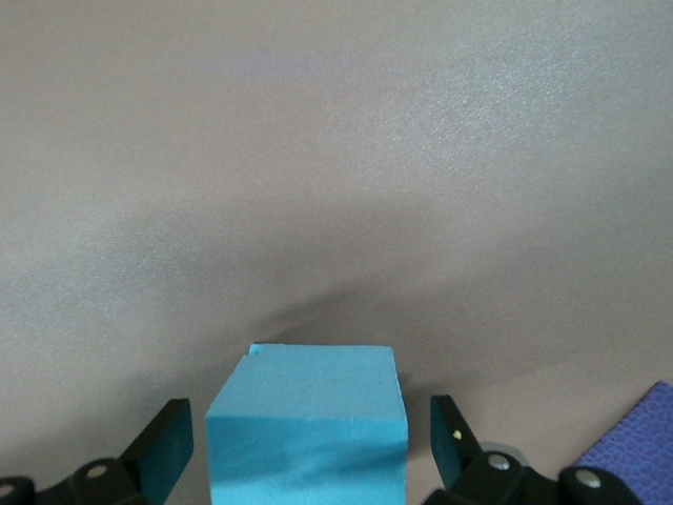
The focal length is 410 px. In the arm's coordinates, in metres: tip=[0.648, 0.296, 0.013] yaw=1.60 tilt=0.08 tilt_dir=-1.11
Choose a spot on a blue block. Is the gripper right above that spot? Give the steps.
Blue block: at (307, 427)
Spot straight below the gripper: (312, 402)
Error right in the image ≈ 0.004 m
Error up in the image ≈ 0.014 m (measured in the arm's xy plane; from this camera angle, the point appears below the landing spot)
Image right, in the arm's axes = (cos(yaw), sin(yaw)) = (cos(1.60), sin(1.60)) = (-0.029, 1.000)
Image up, in the arm's axes = (-sin(yaw), cos(yaw)) = (-1.000, -0.029)
Move = error right × image right + error up × image up = 0.004 × (-0.029, 1.000) + 0.014 × (-1.000, -0.029) = (-0.014, 0.004) m
New position = tip + move = (0.648, 0.296) + (-0.014, 0.004) = (0.634, 0.300) m
Distance to move = √((-0.014)² + 0.004²) = 0.015 m
Lined up (within 0.02 m)? 0.015 < 0.02, so yes
